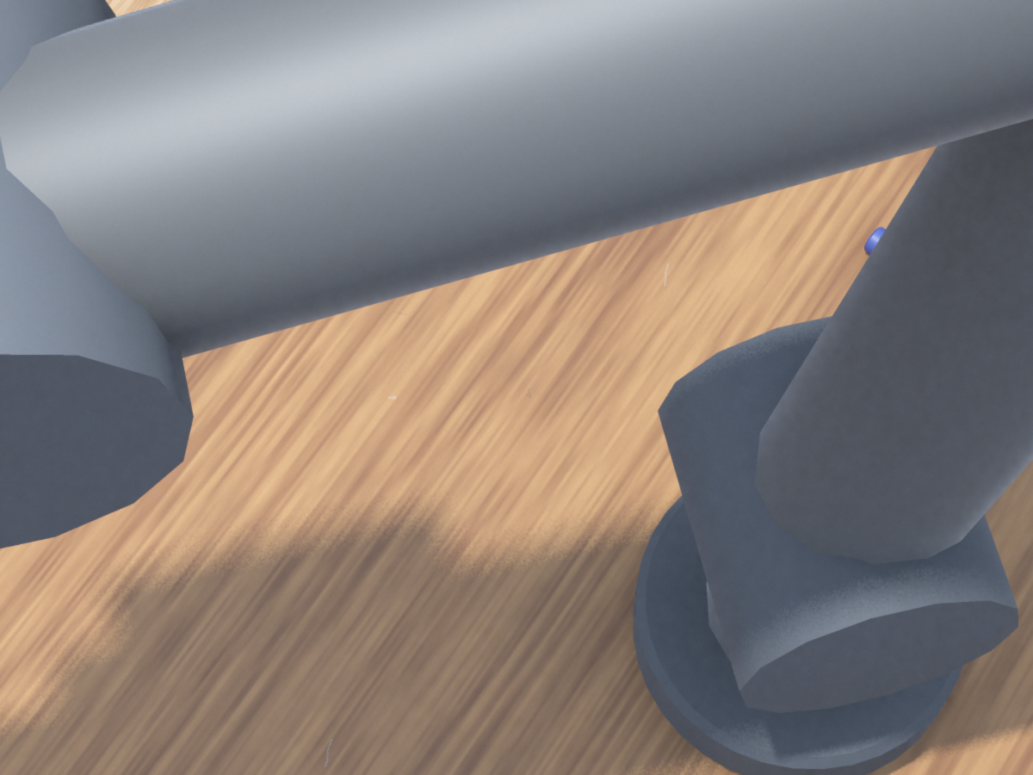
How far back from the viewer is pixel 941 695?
934 mm

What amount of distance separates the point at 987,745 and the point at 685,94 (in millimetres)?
537

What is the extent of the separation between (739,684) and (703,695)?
10.4 centimetres

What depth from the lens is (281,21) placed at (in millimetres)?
508

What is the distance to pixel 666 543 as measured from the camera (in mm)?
962

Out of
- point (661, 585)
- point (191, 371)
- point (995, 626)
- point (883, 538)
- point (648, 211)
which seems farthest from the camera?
point (191, 371)

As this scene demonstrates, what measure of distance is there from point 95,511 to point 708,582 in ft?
1.105

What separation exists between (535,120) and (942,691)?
50.5 centimetres

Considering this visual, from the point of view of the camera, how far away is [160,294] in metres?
0.515

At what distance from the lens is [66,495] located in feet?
1.819

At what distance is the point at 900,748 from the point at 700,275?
0.250 m

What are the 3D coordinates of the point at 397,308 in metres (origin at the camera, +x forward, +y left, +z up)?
(1.050, 0.056, 0.037)

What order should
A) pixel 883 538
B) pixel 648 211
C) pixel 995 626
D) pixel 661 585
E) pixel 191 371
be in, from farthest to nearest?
pixel 191 371 > pixel 661 585 > pixel 995 626 > pixel 883 538 > pixel 648 211

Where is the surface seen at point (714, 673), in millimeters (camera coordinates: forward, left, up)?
(937, -83, -120)

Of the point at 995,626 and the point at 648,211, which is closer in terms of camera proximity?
the point at 648,211

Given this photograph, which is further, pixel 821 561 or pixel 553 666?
pixel 553 666

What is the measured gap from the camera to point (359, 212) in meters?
0.508

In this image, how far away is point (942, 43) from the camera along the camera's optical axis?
19.57 inches

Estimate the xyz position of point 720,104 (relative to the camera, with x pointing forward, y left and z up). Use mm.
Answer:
(501, -46, 64)

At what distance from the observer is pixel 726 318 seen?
1.048 meters

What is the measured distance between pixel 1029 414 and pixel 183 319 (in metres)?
0.295

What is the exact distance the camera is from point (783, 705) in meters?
0.865
